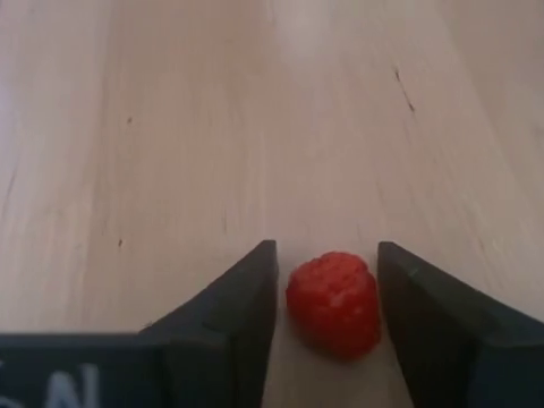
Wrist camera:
Find the true width of the small red berry @ [331, 305].
Best guess: 0.024 m.
please estimate depth for the small red berry @ [331, 305]
Somewhere near 0.090 m.
